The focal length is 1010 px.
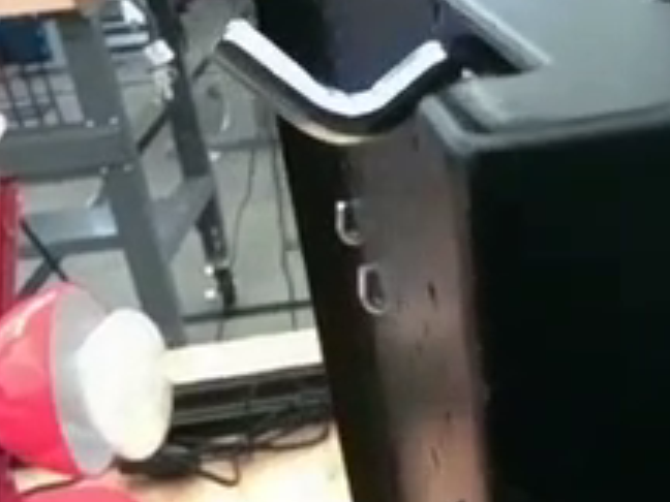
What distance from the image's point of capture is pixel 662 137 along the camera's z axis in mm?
50

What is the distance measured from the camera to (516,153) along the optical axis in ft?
0.163

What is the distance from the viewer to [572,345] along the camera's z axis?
5.3cm

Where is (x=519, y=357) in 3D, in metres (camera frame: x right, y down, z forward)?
(0.010, 0.006, 0.053)

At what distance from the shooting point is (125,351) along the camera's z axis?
0.578m

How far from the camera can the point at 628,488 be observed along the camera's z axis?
56mm

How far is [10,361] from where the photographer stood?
0.557 metres

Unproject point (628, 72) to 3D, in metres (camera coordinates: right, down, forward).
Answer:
(0.017, -0.010, 0.056)

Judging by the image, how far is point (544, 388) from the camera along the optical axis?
5.4cm

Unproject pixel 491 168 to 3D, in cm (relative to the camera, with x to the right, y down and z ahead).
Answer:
(0.8, -0.4, 5.0)

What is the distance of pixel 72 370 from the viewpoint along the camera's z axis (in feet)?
1.827

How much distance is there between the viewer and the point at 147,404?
1.915 ft
